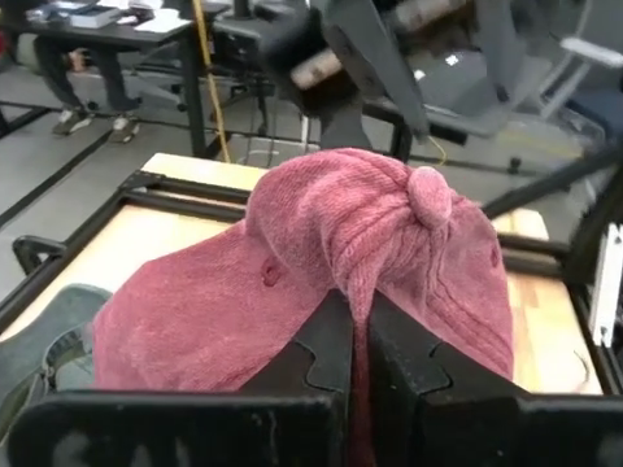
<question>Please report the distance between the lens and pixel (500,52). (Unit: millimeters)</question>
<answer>180 millimeters</answer>
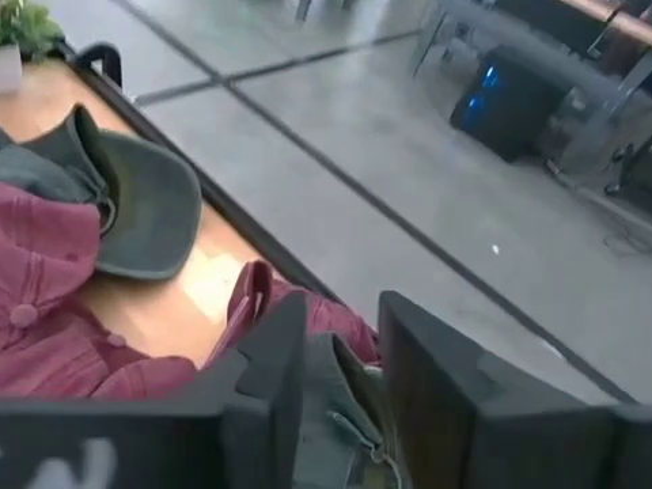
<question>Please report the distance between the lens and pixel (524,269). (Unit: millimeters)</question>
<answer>2169 millimeters</answer>
